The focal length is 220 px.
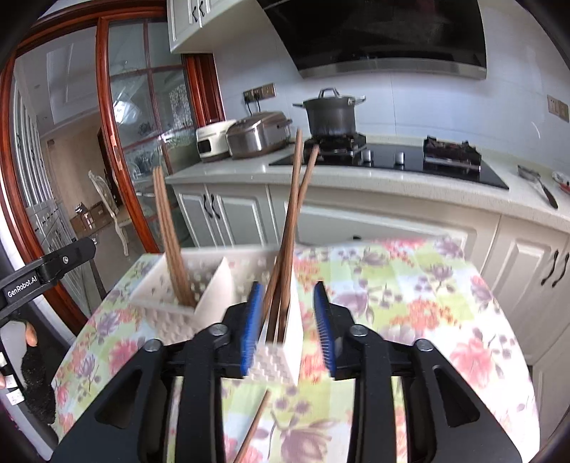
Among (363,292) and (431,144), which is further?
(431,144)

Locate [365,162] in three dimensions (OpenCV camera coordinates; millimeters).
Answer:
(236, -218, 603)

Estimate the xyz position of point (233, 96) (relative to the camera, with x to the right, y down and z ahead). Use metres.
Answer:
(-0.371, -0.963, 1.277)

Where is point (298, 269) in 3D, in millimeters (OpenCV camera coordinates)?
(22, 62, 399)

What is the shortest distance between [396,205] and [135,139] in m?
1.43

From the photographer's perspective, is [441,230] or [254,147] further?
[254,147]

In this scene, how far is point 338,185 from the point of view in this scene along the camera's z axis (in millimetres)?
573

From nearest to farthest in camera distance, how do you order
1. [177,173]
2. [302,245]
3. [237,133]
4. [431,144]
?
[431,144]
[302,245]
[237,133]
[177,173]

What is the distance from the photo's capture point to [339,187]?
0.59 meters

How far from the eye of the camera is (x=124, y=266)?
1.94 m

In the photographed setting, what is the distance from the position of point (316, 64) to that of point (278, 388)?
1.15 m

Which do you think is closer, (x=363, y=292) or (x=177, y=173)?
(x=363, y=292)

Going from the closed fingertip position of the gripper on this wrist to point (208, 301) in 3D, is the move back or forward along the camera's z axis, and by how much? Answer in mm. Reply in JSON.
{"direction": "forward", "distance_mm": 49}

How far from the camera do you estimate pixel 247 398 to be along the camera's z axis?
203 millimetres

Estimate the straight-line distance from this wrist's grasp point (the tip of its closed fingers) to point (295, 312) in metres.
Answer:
0.09

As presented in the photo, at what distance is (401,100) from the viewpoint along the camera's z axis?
77.8cm

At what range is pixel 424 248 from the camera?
38.4 cm

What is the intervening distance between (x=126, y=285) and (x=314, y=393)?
48.6 cm

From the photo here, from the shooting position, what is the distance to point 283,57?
946mm

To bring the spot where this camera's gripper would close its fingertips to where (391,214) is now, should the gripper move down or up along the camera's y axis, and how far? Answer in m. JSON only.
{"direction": "up", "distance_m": 0.093}

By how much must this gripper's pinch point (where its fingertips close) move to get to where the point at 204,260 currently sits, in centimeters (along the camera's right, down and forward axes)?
(-8.9, -0.9, 9.4)

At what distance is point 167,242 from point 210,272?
59mm

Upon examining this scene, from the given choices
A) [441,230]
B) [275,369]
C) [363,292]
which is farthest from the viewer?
[441,230]

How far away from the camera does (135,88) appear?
908mm

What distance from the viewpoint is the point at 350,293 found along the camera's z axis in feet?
1.07

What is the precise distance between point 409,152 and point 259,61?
40.74 inches

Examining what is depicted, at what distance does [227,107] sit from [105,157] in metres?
4.58
